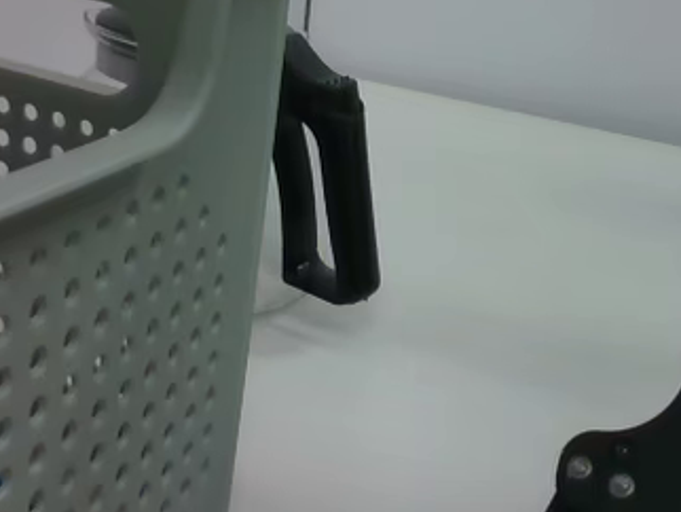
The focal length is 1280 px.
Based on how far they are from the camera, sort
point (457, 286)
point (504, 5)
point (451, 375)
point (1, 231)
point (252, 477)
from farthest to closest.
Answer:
point (504, 5)
point (457, 286)
point (451, 375)
point (252, 477)
point (1, 231)

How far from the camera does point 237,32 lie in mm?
262

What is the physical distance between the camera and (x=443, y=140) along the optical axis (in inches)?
31.52

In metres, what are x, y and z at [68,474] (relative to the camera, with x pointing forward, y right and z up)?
(0.258, -0.053, -0.043)

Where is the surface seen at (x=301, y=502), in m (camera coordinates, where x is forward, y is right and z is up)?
(0.414, -0.012, -0.078)

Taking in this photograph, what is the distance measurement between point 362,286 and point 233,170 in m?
0.23

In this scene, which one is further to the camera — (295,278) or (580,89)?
(580,89)

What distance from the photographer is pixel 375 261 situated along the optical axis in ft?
1.68

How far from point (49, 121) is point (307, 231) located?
0.16m

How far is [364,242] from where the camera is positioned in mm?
504

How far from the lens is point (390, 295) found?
0.57 meters

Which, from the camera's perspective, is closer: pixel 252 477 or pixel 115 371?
pixel 115 371

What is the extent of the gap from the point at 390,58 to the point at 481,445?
50.4cm

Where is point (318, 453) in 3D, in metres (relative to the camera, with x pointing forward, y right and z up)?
(0.442, -0.007, -0.067)

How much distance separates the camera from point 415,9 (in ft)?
2.94

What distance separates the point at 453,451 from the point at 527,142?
0.40m

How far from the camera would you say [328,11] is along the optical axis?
3.016 ft

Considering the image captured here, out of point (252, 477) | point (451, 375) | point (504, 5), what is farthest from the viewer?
point (504, 5)

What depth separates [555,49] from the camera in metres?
0.87

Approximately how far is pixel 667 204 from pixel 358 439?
34.2 cm

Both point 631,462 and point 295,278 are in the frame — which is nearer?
point 631,462

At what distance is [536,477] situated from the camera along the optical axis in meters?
0.44

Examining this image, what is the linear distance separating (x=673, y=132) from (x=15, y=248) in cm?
70.5
